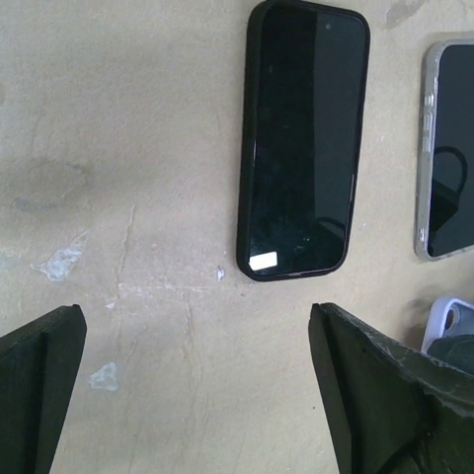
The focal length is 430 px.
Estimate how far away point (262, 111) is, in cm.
22.0
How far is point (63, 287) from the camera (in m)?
0.208
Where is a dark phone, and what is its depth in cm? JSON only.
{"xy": [471, 63], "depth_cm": 27.8}
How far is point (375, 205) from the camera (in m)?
0.286
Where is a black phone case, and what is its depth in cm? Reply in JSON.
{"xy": [253, 30], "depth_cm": 21.3}
